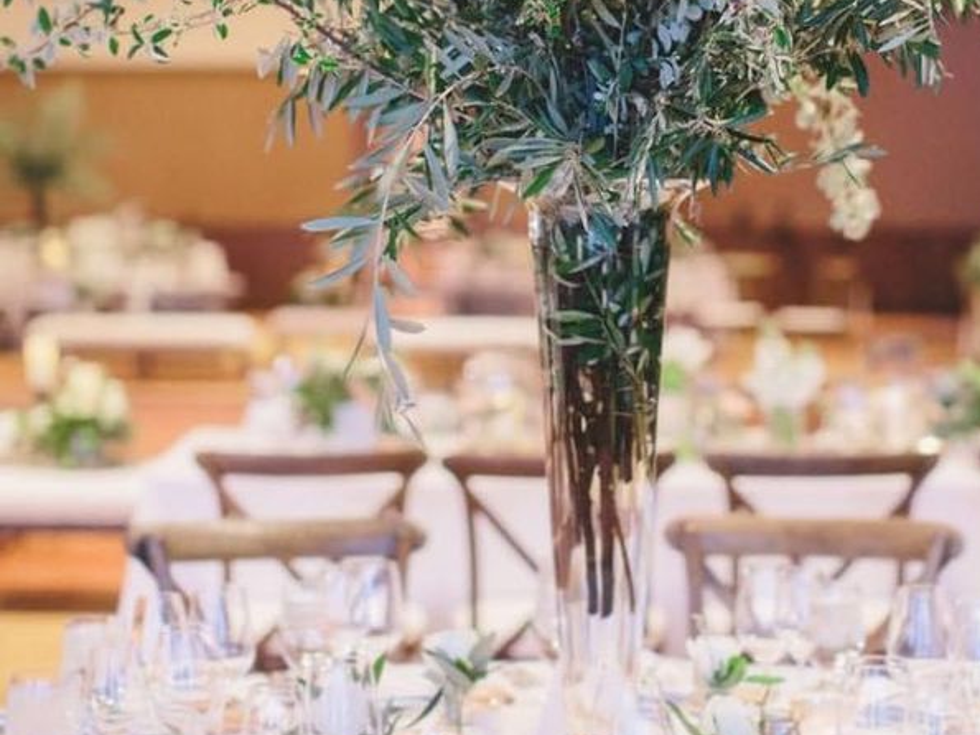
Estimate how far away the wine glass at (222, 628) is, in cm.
256.6
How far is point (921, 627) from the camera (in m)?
2.60
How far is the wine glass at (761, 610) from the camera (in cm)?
275.4
